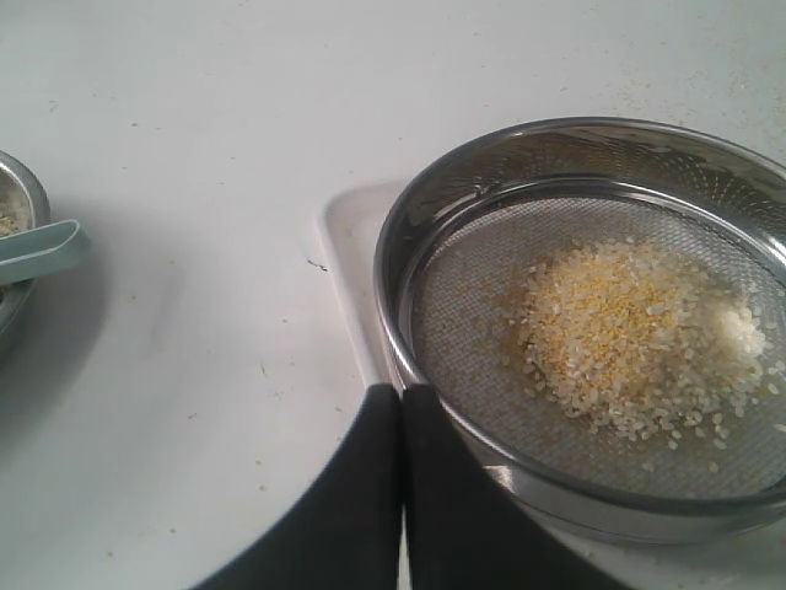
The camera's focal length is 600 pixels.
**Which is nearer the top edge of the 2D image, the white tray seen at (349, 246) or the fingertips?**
The white tray seen at (349, 246) is nearer the top of the 2D image than the fingertips.

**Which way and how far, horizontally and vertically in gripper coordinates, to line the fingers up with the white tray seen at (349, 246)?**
In the tool frame, pointing the fingers straight at the white tray seen at (349, 246) calls for a shift of 2.5 cm to the left and 3.4 cm down.

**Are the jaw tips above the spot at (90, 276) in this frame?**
No.

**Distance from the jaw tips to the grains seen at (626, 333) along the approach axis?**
14.6 cm from the fingertips.

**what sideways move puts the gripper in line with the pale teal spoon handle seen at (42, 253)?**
That's 14.1 cm to the left.

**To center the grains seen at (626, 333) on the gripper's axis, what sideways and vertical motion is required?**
The sideways and vertical offset from the gripper's axis to the grains seen at (626, 333) is 10.5 cm to the right and 5.3 cm down.

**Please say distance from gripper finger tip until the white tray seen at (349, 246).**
The white tray seen at (349, 246) is 22.0 cm away.

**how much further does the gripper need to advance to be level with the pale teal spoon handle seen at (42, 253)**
Around 12.9 cm to go.

